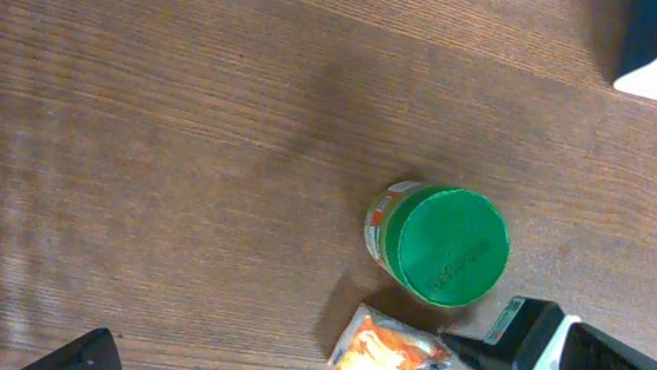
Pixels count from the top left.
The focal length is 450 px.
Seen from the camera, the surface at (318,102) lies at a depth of 12.2 in.
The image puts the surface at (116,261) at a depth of 11.7 in.
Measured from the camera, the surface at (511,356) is 7.7 in away.
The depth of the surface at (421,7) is 12.5 in.
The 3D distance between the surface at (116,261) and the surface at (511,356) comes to 9.6 in.
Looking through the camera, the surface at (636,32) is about 12.7 in away.
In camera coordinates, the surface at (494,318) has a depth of 13.3 in.
